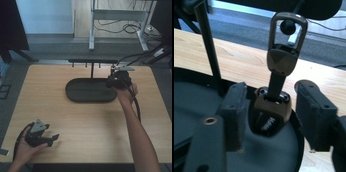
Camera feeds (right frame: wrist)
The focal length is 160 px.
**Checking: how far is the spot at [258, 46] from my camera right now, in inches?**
58.0 in.

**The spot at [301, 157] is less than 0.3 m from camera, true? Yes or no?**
Yes.

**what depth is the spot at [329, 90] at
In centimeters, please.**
30.3 cm.

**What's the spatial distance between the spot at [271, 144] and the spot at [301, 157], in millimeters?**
45 mm.

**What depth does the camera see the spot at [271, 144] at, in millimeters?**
225 mm.

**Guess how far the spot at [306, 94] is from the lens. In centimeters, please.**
9.1 cm.

